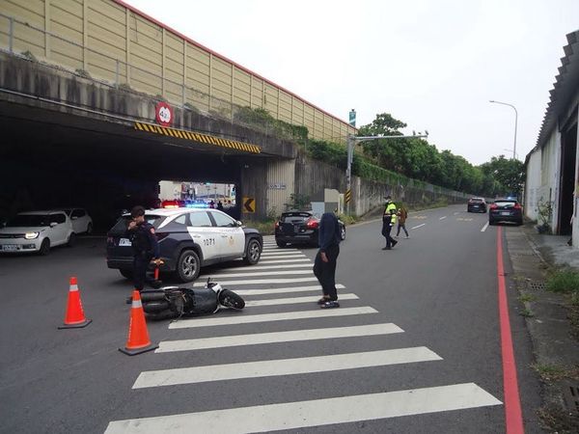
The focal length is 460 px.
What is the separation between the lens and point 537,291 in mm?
8859

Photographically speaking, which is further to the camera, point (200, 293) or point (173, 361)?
point (200, 293)

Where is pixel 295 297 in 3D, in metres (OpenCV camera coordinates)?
(0.12, 1.48, 8.40)

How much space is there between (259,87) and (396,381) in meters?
24.8

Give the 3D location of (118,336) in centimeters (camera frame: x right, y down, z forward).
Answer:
(-229, 159, 611)

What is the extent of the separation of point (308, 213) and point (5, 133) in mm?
12616

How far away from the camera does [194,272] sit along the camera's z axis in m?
10.0

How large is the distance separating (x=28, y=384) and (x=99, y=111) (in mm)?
11187

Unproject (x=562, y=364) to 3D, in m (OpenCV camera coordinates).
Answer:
(3.01, 1.63, 5.05)

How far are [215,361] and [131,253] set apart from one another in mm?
4940

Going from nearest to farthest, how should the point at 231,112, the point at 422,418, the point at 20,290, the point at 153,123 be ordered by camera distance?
the point at 422,418
the point at 20,290
the point at 153,123
the point at 231,112

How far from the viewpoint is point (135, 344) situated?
5.50 meters

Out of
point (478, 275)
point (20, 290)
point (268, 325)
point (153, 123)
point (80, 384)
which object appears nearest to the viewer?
point (80, 384)

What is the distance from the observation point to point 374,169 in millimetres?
40219

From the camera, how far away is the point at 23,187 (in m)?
26.0

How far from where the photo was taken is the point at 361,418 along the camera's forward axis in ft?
12.5

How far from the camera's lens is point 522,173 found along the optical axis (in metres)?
53.5

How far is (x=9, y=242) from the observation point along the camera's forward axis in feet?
47.0

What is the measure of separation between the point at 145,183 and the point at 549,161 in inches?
1176

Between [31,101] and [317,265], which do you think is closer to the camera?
[317,265]

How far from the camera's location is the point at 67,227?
56.6ft

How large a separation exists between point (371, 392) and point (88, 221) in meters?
22.0

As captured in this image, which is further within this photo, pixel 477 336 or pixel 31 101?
pixel 31 101
